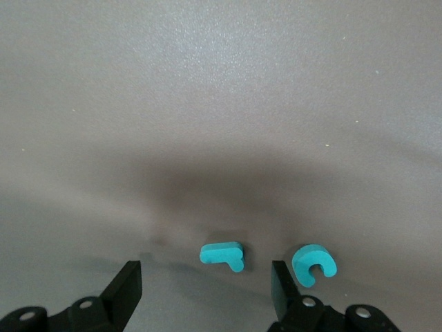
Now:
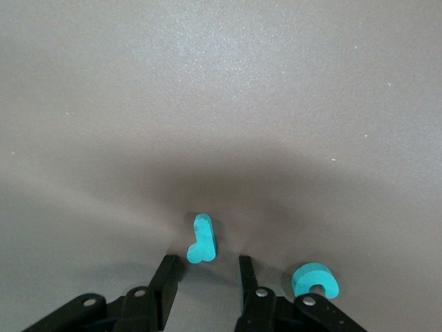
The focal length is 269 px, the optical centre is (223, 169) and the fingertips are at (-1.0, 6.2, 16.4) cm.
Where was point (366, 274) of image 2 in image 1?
[362, 253]
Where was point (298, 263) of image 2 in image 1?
[297, 245]
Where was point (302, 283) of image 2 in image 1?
[301, 263]
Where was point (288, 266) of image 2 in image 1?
[288, 248]
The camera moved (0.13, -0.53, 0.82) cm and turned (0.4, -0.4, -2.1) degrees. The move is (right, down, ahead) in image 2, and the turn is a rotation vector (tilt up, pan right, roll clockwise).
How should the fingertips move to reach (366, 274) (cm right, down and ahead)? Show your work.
In image 1: (362, 253)
Lens distortion: small
Without the rotation = (362, 253) rotated by (-0.4, 0.4, 2.1) degrees = (361, 260)
Disparity in y = 260 - 274 = -14 px
Pixels from centre = 260 - 169 = 91 px
Depth = (focal length × move down - pixels from centre × move ahead) / disparity = (269 × (-0.53) - 91 × 0.82) / (-14) = (-142.57 - 74.62) / (-14) = -217.19 / (-14) = 15.5 cm
Right of the camera ≈ 8.3 cm
Down from the camera ≈ 6.2 cm
From the fingertips = (right, down, depth) - fingertips = (8.3, 6.2, 15.5) - (-1.0, 6.2, 16.4) = (9.3, 0.0, -0.9) cm
Between the fingers? no
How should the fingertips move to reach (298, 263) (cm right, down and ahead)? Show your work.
In image 1: (297, 245)
Lens distortion: small
Without the rotation = (297, 245) rotated by (-0.4, 0.4, 2.1) degrees = (296, 250)
Disparity in y = 250 - 263 = -13 px
Pixels from centre = 250 - 169 = 81 px
Depth = (focal length × move down - pixels from centre × move ahead) / disparity = (269 × (-0.53) - 81 × 0.82) / (-13) = (-142.57 - 66.42) / (-13) = -208.99 / (-13) = 16.1 cm
Right of the camera = (x - centre x) × depth / focal length = (298 - 223) × 16.1 / 269 = 4.5 cm
Down from the camera = (y - centre y) × depth / focal length = (263 - 169) × 16.1 / 269 = 5.6 cm
From the fingertips = (right, down, depth) - fingertips = (4.5, 5.6, 16.1) - (-1.0, 6.2, 16.4) = (5.5, -0.6, -0.3) cm
Between the fingers? no
